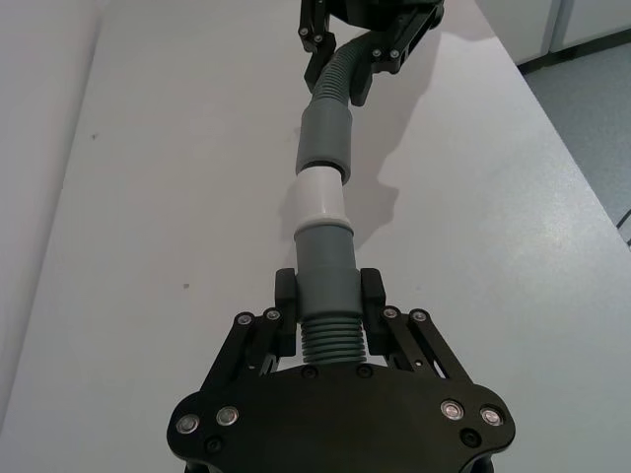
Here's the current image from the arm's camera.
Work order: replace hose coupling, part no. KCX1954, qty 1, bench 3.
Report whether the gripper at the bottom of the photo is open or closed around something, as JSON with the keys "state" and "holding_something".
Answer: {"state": "closed", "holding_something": true}
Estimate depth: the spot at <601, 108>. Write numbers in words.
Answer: one hundred thirty-eight centimetres
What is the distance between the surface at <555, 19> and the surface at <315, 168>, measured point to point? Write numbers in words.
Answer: one hundred sixty-seven centimetres
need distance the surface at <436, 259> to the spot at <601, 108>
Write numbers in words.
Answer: one hundred fifty-three centimetres
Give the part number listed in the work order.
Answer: KCX1954
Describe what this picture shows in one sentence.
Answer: Two black robotic grippers hold grey corrugated hoses whose ends meet at a white cylindrical connector above a pale surface.
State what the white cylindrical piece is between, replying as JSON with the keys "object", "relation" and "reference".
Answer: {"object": "white cylindrical piece", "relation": "between", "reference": "two grey hose ends"}
